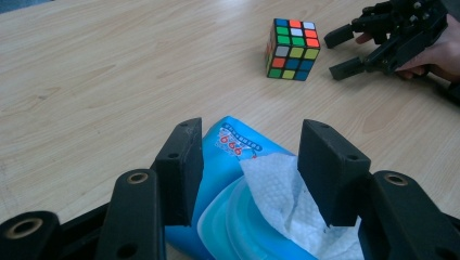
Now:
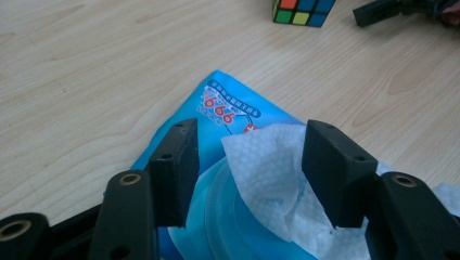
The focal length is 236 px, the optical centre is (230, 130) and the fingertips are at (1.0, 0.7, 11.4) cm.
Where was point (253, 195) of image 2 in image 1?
[262, 202]
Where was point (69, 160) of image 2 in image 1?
[102, 189]
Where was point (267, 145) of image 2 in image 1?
[271, 166]
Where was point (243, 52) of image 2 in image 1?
[244, 101]
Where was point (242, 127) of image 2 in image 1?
[249, 157]
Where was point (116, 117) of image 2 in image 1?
[142, 153]
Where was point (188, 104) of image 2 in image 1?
[207, 140]
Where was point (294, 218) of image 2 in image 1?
[291, 223]
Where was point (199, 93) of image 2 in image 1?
[215, 133]
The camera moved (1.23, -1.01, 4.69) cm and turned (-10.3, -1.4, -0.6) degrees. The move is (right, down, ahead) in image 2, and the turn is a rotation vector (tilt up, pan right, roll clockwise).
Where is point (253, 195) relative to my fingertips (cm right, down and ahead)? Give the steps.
Match in image 1: (262, 202)
Lens distortion: small
With the camera's turn undone = (262, 202) rotated by (10.3, 1.4, 0.6) degrees = (266, 158)
Disparity in y = 158 − 195 = -37 px
Pixels from centre = 158 − 130 = 28 px
Depth = (focal length × move down − pixels from centre × move ahead) ÷ disparity = (236 × (-1.01) − 28 × 4.69) ÷ (-37) = (-238.36 − 131.32) ÷ (-37) = -369.68 ÷ (-37) = 10.0 cm
Right of the camera = (x − centre x) × depth ÷ focal length = (253 − 230) × 10.0 ÷ 236 = 1.0 cm
Down from the camera = (y − centre y) × depth ÷ focal length = (195 − 130) × 10.0 ÷ 236 = 2.8 cm
From the fingertips = (right, down, depth) − fingertips = (1.0, 2.8, 10.0) − (1.0, 0.7, 11.4) = (0.0, 2.1, -1.4) cm
If I closed now, would that point be between the fingertips? maybe
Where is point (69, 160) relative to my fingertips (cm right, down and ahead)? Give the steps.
Match in image 1: (102, 189)
Lens distortion: small
With the camera's turn undone = (102, 189) rotated by (10.3, 1.4, 0.6) degrees = (112, 144)
Disparity in x = 112 − 69 = 43 px
Pixels from centre = 112 − 230 = -118 px
Depth = (focal length × move right − pixels from centre × move ahead) ÷ disparity = (236 × 1.23 − (-118) × 4.69) ÷ 43 = (290.28 − (-553.42)) ÷ 43 = 843.7 ÷ 43 = 19.6 cm
Right of the camera = (x − centre x) × depth ÷ focal length = (69 − 230) × 19.6 ÷ 236 = -13.4 cm
Down from the camera = (y − centre y) × depth ÷ focal length = (160 − 130) × 19.6 ÷ 236 = 2.5 cm
From the fingertips = (right, down, depth) − fingertips = (-13.4, 2.5, 19.6) − (1.0, 0.7, 11.4) = (-14.4, 1.8, 8.2) cm
If I closed now, would that point be between the fingertips? no
